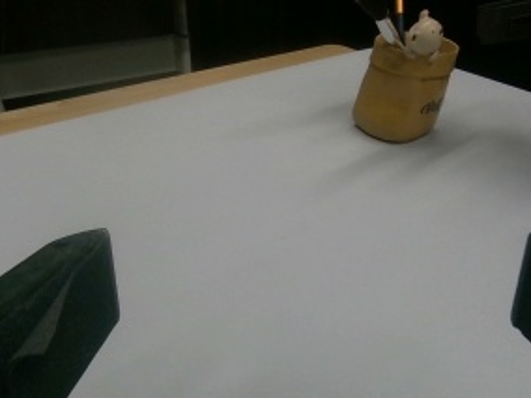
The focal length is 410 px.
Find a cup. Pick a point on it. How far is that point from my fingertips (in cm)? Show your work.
Where the fingertips would meet: at (310, 248), depth: about 11.2 cm
Cup: at (406, 81), depth: about 33.3 cm
Ahead = object depth - fingertip depth = 33.3 - 11.2 = 22.1 cm
Right of the fingertips: about 10.0 cm
Down from the fingertips: about -12.5 cm
Straight-line distance = sqrt(ahead^2 + right^2 + down^2) = sqrt(22.1^2 + 10.0^2 + (-12.5)^2) = 27.3 cm
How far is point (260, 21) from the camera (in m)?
1.63
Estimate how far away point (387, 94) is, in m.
0.34
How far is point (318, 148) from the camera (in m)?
0.35
